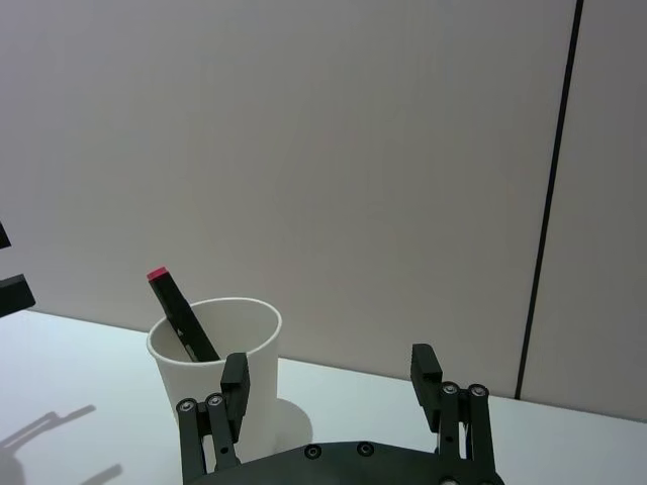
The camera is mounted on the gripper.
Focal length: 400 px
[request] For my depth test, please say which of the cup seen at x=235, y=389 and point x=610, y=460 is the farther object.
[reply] Point x=610, y=460 is more distant.
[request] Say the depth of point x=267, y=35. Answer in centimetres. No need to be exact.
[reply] About 32 cm from the camera.
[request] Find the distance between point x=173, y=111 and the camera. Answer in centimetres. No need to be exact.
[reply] Its depth is about 38 cm.
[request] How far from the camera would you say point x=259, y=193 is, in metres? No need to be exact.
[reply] The camera is 0.37 m from point x=259, y=193.
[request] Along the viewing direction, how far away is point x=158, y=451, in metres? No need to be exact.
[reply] That's 0.33 m.
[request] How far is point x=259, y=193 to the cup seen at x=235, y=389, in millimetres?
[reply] 249 mm
